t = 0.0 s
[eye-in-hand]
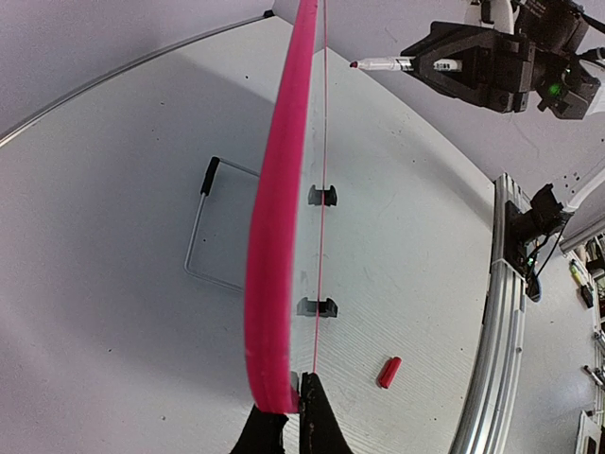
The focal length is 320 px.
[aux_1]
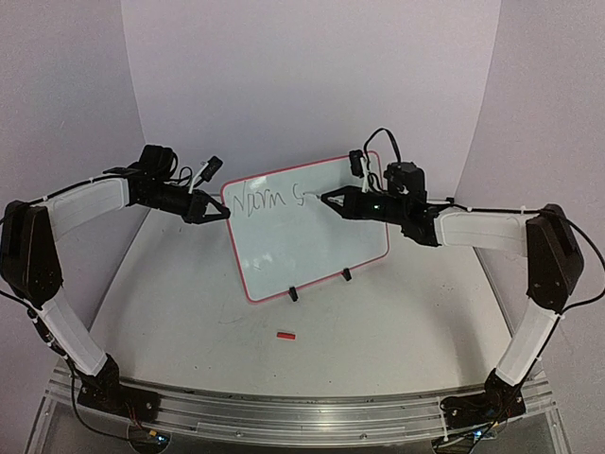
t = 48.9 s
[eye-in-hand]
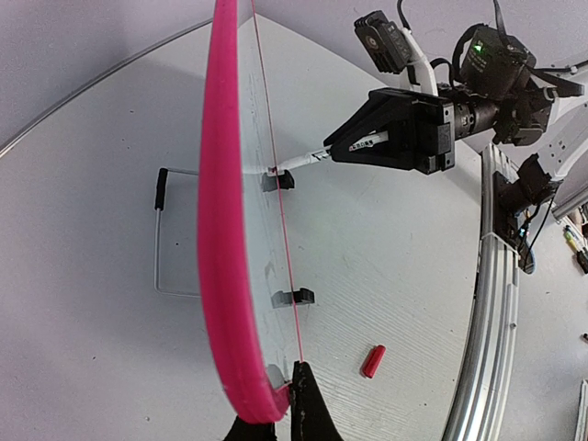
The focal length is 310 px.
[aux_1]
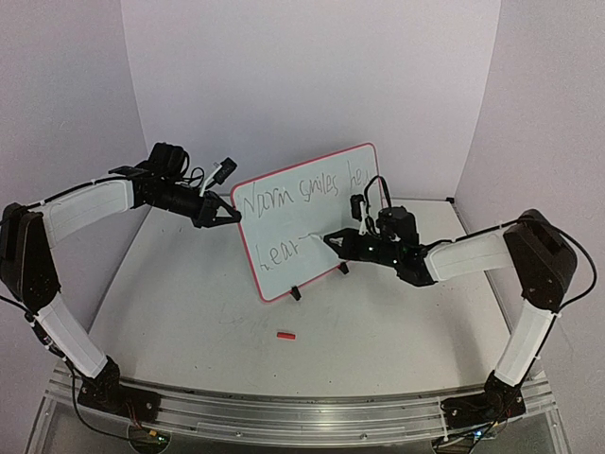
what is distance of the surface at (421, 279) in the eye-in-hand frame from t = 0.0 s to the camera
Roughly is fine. Close to 443 mm.
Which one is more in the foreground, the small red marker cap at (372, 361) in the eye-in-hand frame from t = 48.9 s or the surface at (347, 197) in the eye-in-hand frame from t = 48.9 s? The small red marker cap at (372, 361) in the eye-in-hand frame from t = 48.9 s is closest.
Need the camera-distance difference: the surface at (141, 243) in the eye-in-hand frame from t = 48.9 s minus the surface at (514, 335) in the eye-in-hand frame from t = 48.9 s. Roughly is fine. Around -80 mm, I think.
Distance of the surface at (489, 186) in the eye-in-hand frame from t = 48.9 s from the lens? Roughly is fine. Maybe 591 mm.
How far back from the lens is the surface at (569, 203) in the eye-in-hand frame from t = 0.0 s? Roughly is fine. 447 mm or so.
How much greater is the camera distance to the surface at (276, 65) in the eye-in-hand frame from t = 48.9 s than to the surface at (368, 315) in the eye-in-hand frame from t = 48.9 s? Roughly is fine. Roughly 202 mm.
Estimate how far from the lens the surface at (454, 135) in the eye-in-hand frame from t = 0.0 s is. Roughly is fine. About 714 mm from the camera.
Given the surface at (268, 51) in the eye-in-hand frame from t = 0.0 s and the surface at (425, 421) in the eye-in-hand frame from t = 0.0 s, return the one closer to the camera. The surface at (425, 421) in the eye-in-hand frame from t = 0.0 s sits closer.
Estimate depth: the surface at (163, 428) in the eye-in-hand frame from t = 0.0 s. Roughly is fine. Estimated at 234 mm.
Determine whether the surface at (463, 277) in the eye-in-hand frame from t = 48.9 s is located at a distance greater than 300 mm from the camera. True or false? True
